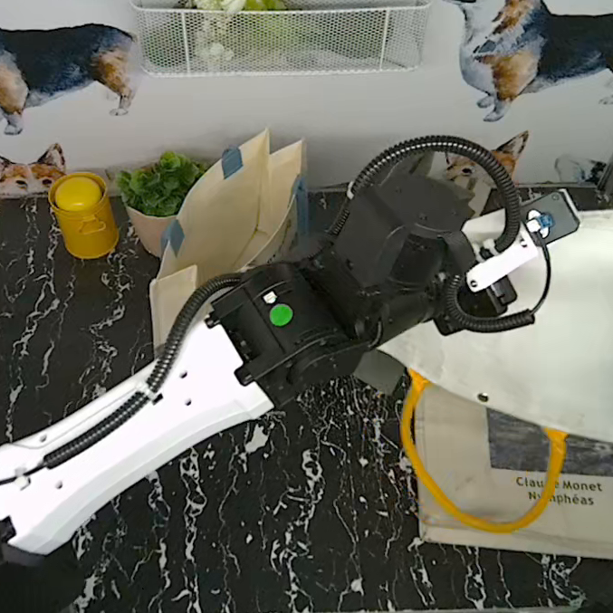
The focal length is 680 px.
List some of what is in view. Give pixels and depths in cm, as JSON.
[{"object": "small potted green plant", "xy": [153, 196], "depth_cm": 104.5}, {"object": "yellow cylindrical canister", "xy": [86, 225], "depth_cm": 108.4}, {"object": "white wire mesh basket", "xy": [338, 14], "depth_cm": 86.3}]
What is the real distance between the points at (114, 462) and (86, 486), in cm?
2.3
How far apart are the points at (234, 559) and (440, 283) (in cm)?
52.4
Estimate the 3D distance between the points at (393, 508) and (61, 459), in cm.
57.7
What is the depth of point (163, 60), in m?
0.912
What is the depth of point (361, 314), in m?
0.437
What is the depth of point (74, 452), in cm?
42.0
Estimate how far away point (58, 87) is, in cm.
110.1
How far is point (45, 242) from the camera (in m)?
1.181
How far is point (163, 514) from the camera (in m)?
0.873
